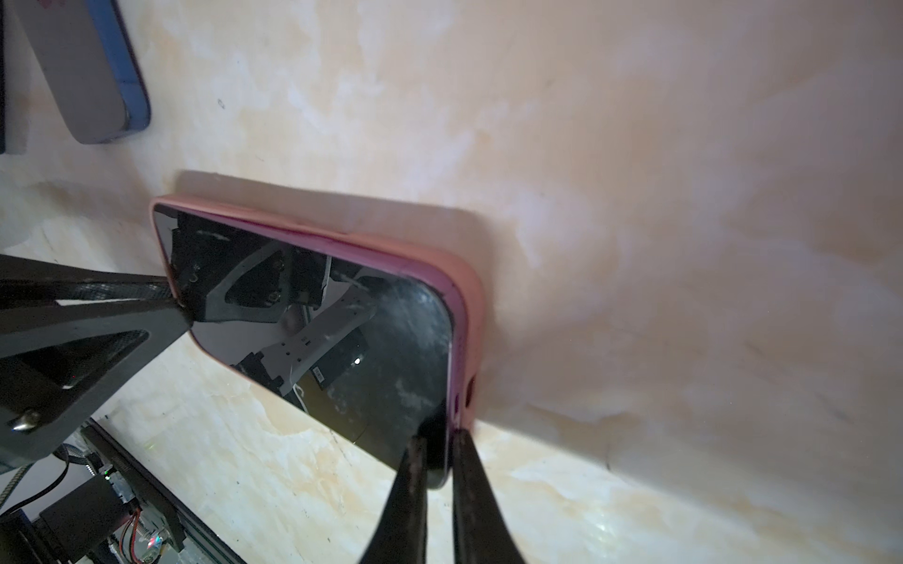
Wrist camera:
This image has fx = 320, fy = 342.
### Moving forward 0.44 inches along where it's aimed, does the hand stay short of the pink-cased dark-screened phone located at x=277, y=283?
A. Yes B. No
A

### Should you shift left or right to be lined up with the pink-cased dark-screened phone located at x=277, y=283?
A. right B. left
B

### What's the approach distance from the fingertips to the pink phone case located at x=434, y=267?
0.9 centimeters

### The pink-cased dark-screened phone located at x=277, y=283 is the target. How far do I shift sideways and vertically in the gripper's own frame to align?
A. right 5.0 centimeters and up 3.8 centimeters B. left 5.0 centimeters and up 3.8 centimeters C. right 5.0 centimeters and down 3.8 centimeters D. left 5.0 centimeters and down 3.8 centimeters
B

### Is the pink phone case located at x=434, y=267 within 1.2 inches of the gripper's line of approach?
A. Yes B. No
B

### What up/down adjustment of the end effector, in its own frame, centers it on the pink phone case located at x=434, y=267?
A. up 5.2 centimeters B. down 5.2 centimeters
A

